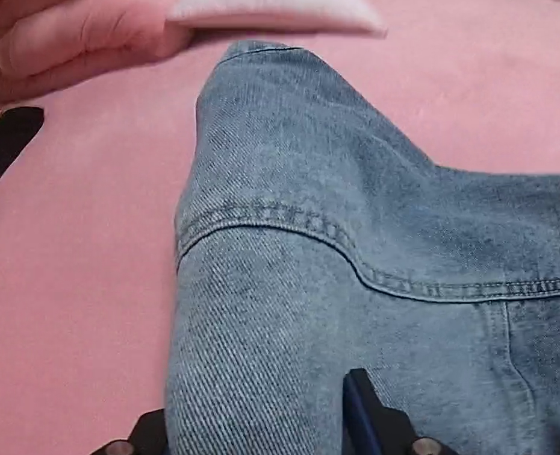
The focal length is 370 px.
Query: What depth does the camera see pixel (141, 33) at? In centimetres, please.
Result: 59.0 cm
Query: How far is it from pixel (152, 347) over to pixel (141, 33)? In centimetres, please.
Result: 57.7 cm
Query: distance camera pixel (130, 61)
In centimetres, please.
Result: 63.7 cm
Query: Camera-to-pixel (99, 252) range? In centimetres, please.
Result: 37.3 cm
